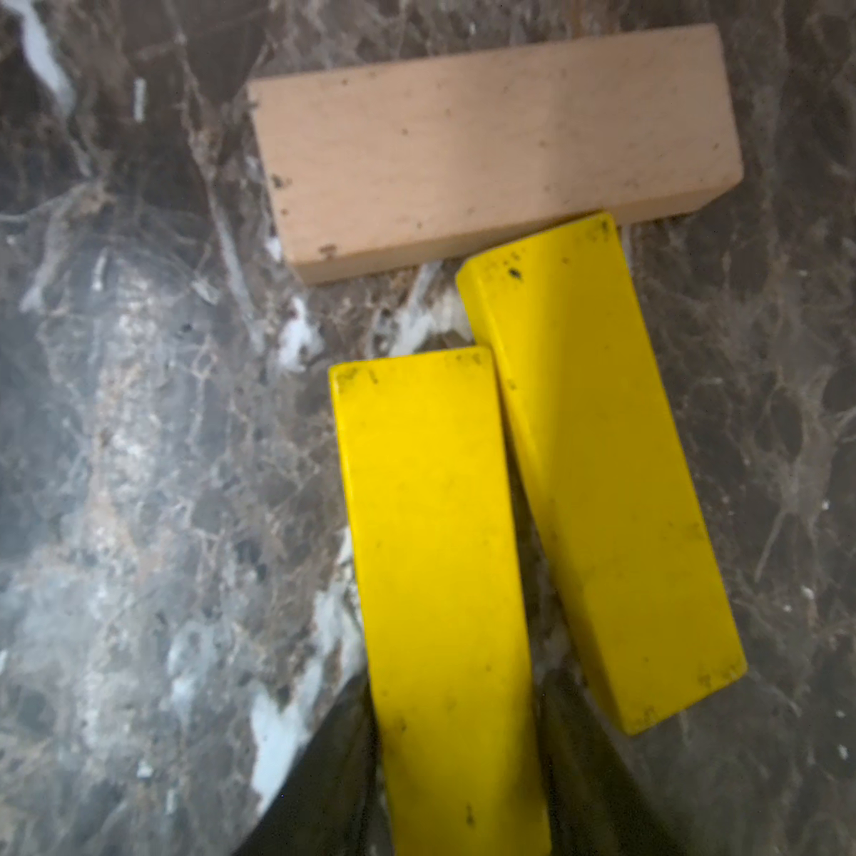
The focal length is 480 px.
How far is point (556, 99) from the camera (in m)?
0.09
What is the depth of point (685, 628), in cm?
9.4
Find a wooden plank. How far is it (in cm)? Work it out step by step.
Location: (422, 158)
Edges: (268, 184), (730, 104)
Size in pixels = √((730 - 268)² + (184 - 104)²) = 469 px
Actual size ≈ 8.8 cm
Depth = focal length · actual size / size in pixels = 480 · 8.8 / 469 = 9.0 cm
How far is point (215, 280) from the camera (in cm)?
9.2
